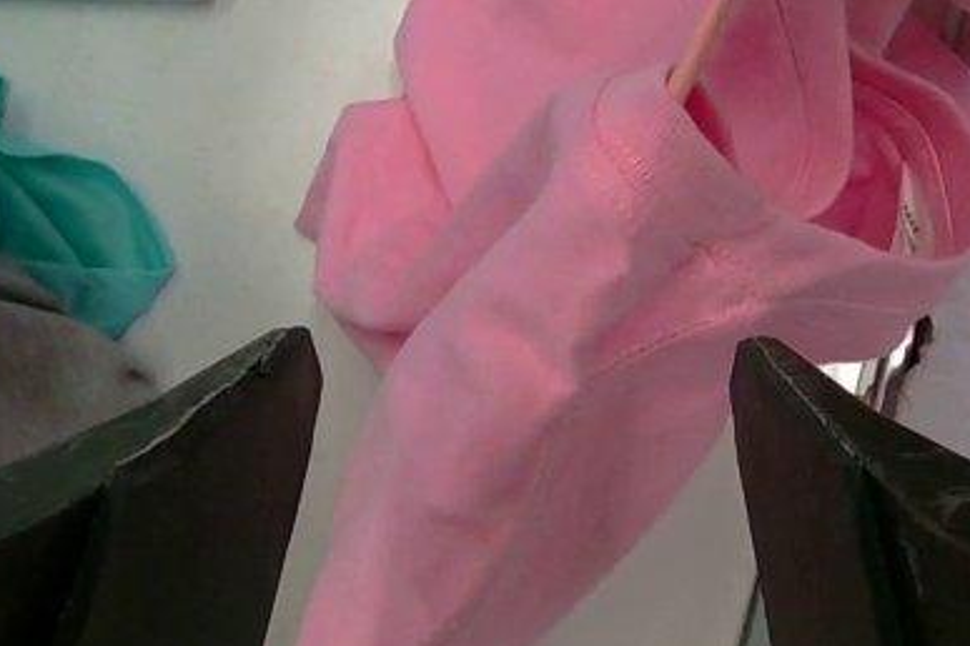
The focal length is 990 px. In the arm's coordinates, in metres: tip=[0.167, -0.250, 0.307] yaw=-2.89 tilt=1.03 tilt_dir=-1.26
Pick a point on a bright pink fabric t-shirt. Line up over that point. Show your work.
Bright pink fabric t-shirt: at (555, 249)
Going straight down, the gripper lands at: (547, 363)
Gap right in the picture ≈ 0.002 m
Gap up in the picture ≈ 0.021 m
Picture right, in the arm's axes = (cos(yaw), sin(yaw)) = (cos(-2.89), sin(-2.89)) = (-0.969, -0.249)
Picture up, in the arm's axes = (-sin(yaw), cos(yaw)) = (0.249, -0.969)
Move = gap right * picture right + gap up * picture up = 0.002 * (-0.969, -0.249) + 0.021 * (0.249, -0.969) = (0.003, -0.021) m
Target = tip + move = (0.167, -0.250) + (0.003, -0.021) = (0.170, -0.271) m
Distance to move = sqrt(0.003^2 + (-0.021)^2) = 0.021 m
Lined up before moving (within 0.02 m)? 0.021 >= 0.02, so no
